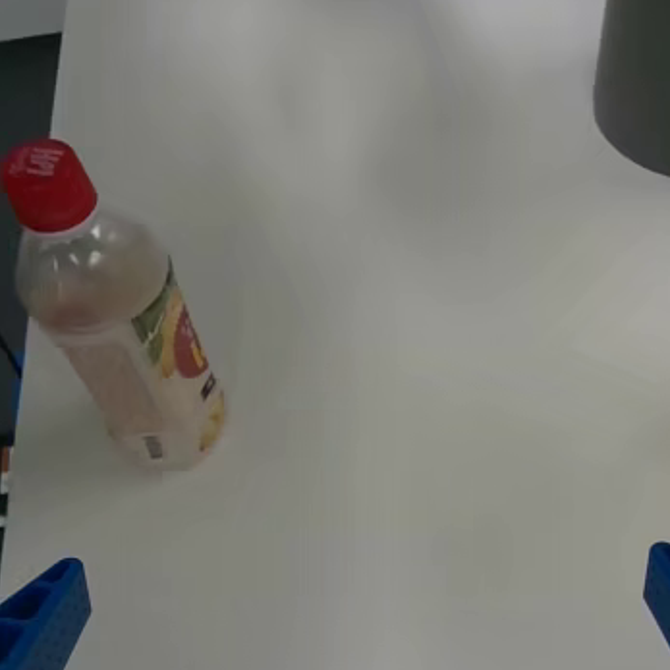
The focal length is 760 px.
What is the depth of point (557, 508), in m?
0.428
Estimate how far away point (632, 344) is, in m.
0.488
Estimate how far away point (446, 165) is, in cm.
58.6
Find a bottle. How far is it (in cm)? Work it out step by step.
Pixel: (116, 306)
Edge pixels: (54, 340), (169, 262)
Span in pixels = √((169 - 54)² + (340 - 262)²) = 139 px
True span ≈ 6.1 cm
Distance = focal length × true span / span in pixels = 760 × 6.1 / 139 = 33.4 cm
